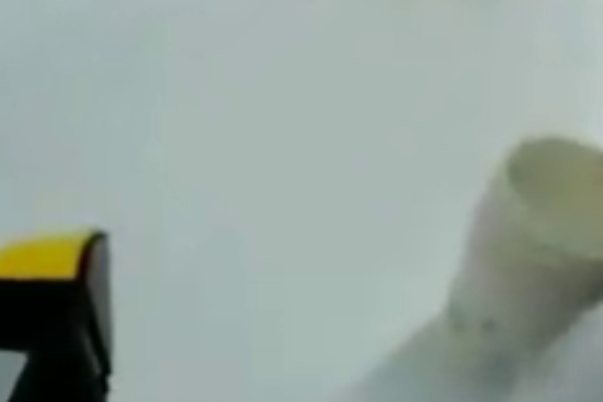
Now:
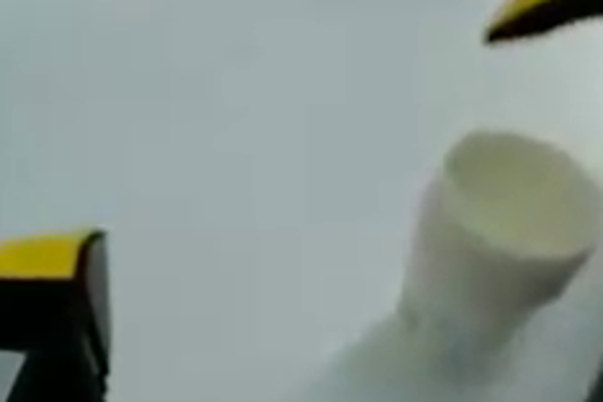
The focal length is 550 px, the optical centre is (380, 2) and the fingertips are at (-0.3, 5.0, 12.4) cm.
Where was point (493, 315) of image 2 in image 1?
[540, 318]
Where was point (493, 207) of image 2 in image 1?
[551, 210]
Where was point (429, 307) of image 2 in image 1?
[477, 310]
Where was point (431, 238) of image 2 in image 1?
[485, 241]
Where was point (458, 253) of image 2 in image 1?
[512, 256]
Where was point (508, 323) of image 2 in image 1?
[555, 326]
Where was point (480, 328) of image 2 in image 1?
[527, 331]
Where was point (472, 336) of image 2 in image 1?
[520, 338]
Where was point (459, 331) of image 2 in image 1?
[507, 333]
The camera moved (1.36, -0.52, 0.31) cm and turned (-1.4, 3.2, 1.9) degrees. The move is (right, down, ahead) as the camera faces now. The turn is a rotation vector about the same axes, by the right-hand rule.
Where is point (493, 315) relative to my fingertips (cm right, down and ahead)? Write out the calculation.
Match in image 1: (540, 318)
Lens distortion: too large to triangulate
Depth ≈ 19.6 cm
Right of the camera ≈ 4.6 cm
Down from the camera ≈ 12.8 cm
Offset = (right, down, depth) - fingertips = (4.6, 12.8, 19.6) - (-0.3, 5.0, 12.4) = (4.9, 7.8, 7.2) cm
Is that point where the fingertips would close? no
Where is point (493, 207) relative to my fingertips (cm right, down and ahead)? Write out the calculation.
Match in image 1: (551, 210)
Lens distortion: too large to triangulate
Depth ≈ 20.2 cm
Right of the camera ≈ 4.4 cm
Down from the camera ≈ 8.0 cm
Offset = (right, down, depth) - fingertips = (4.4, 8.0, 20.2) - (-0.3, 5.0, 12.4) = (4.7, 3.0, 7.8) cm
Is that point where the fingertips would close? no
